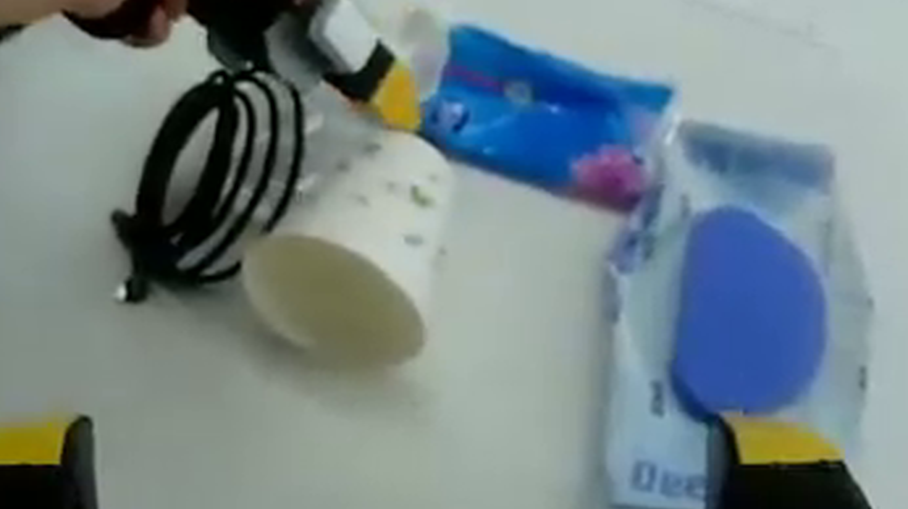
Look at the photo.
- Considering the location of the blue tissue pack at pixel (741, 219), what displacement along the camera's left/right, up/down and forward/back would the paper cup at pixel (339, 282) need to reach it? [cm]
- right: 18.5 cm, up: 1.5 cm and forward: 4.9 cm
- versus the blue packet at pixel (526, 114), is the paper cup farther or closer in camera depth?
- closer
- Moving the blue packet horizontally to reach the paper cup: right or left?
- left
- vertically in the picture, does the blue tissue pack go down or up to reach the blue packet?
- up
- Is the paper cup thinner than 9.8 cm across? Return a boolean.
- true
